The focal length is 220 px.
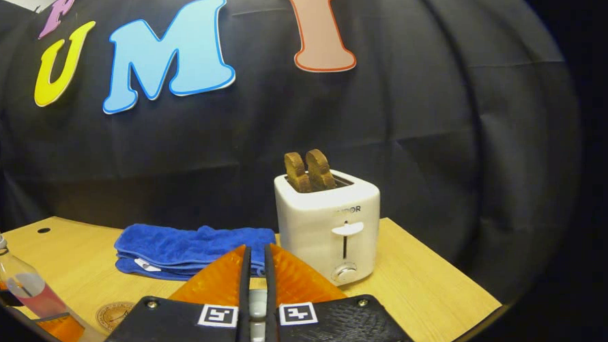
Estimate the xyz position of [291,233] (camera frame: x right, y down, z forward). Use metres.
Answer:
(-0.013, 0.091, 0.271)

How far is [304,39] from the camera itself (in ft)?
1.409

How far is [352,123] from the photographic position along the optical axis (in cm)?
48.9

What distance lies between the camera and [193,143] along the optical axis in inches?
16.43

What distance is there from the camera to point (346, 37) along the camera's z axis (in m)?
0.453

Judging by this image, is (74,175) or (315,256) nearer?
(315,256)

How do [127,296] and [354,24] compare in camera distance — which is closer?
[127,296]

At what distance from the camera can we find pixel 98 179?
1.243 feet

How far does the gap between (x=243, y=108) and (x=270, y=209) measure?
0.260 metres

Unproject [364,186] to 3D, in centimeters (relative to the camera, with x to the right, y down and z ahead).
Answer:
(8.4, 2.4, 29.1)

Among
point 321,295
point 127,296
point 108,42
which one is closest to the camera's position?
point 321,295

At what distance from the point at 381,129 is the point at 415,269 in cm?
36.1

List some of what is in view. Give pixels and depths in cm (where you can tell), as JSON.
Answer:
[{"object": "bottle", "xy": [32, 289]}, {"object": "round coaster", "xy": [114, 314]}, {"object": "toaster", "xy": [329, 228], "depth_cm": 25.1}, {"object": "towel", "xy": [189, 250], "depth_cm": 34.6}]

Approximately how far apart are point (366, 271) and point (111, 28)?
89.5 centimetres

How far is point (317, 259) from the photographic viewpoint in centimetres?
26.2

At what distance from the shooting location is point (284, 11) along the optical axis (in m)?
0.403

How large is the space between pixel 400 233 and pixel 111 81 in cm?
80.2

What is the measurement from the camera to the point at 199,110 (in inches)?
15.98
